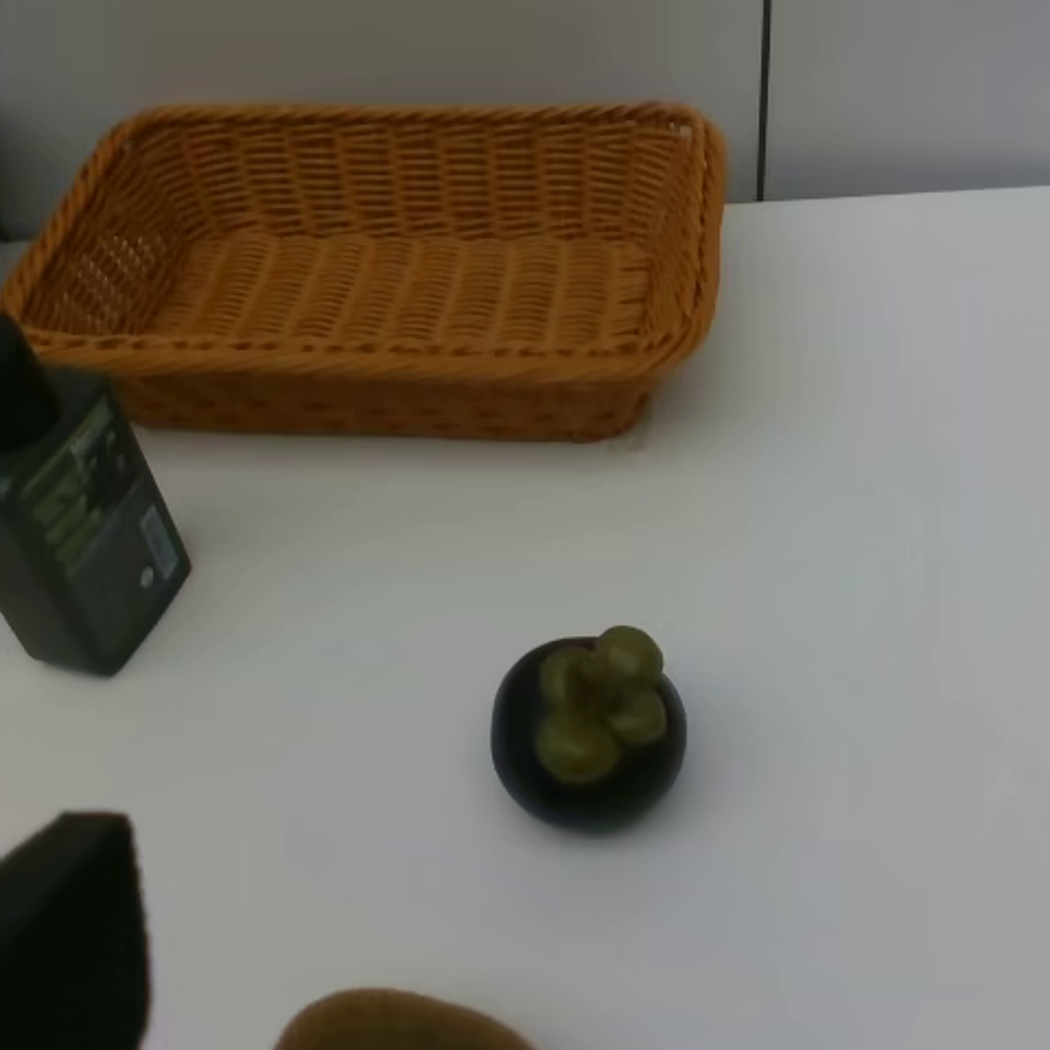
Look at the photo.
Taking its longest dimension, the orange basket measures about 32 centimeters.
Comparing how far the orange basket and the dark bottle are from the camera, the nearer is the dark bottle.
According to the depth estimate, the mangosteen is 40 centimeters from the camera.
